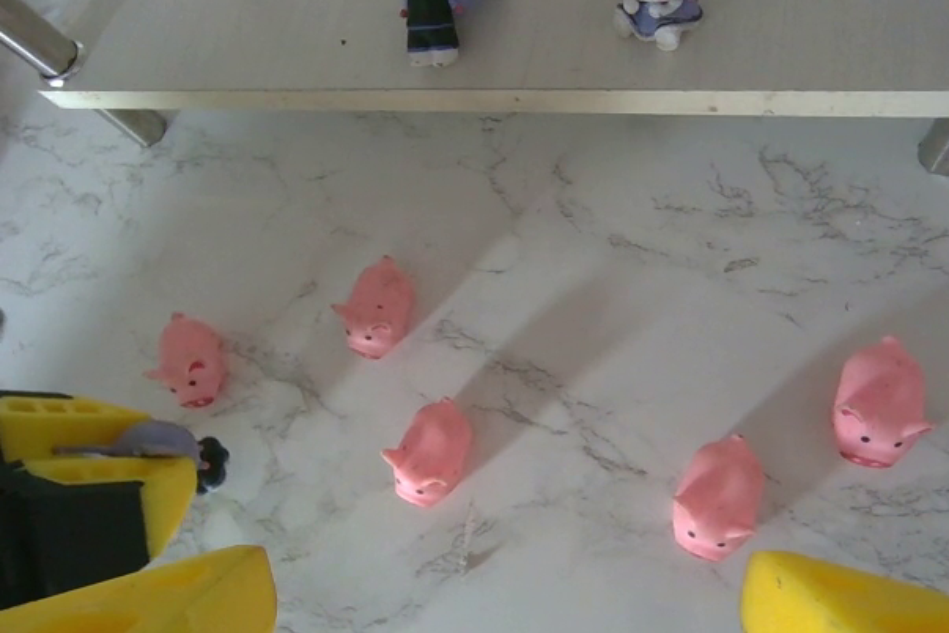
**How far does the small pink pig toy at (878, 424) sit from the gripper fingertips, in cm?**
19.5cm in a straight line.

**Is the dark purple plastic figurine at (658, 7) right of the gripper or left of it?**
The dark purple plastic figurine at (658, 7)? right.

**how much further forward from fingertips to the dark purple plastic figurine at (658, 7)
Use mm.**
Approximately 203mm.

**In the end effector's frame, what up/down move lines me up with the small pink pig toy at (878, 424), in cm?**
Move the gripper 5.2cm down.

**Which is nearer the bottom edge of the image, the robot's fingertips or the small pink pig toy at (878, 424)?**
The robot's fingertips are nearer the bottom of the image than the small pink pig toy at (878, 424).

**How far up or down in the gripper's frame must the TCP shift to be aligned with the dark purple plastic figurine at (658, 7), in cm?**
You'd move 9.0cm up.

